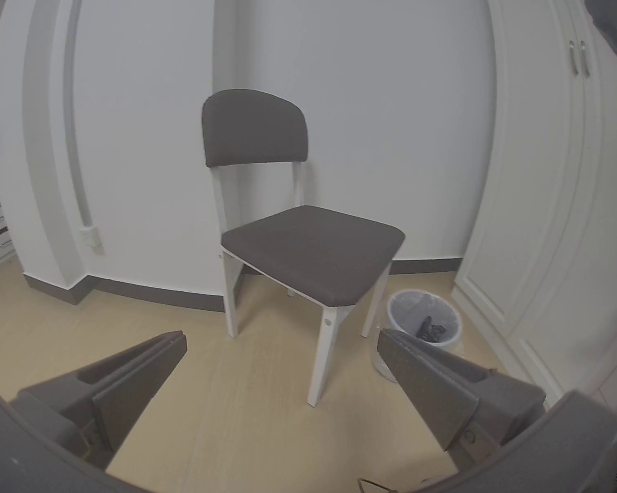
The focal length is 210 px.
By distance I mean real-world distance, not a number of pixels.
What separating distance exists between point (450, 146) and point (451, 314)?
2.498 ft

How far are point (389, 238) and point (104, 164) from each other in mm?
958

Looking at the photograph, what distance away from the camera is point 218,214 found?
49.5 centimetres

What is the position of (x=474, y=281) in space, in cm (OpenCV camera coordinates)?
(75.0, 16.6, 84.0)

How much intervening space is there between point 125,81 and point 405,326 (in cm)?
122.5

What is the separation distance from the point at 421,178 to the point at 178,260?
1.110m

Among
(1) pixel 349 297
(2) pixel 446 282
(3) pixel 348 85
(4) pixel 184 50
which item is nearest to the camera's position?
(1) pixel 349 297

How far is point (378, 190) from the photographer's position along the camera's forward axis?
93.7 cm

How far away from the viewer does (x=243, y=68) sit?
25.35 inches

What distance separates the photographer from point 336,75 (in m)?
0.691

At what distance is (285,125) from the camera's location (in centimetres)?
58.1

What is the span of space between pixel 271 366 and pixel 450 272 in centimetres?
114.1

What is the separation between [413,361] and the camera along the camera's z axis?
0.231 ft

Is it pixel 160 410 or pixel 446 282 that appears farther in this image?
pixel 446 282

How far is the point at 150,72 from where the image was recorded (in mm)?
401

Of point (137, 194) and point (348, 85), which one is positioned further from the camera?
point (348, 85)

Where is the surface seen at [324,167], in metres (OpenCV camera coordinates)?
(0.073, -0.335, 0.872)

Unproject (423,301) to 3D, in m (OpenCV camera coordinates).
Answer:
(0.373, 0.179, 0.649)

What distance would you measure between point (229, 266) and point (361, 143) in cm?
71.6

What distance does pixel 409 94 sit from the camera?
739 mm

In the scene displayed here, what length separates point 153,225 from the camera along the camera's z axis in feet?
2.092

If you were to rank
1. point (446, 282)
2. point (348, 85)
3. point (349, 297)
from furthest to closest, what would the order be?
point (446, 282)
point (348, 85)
point (349, 297)

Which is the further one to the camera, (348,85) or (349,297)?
(348,85)
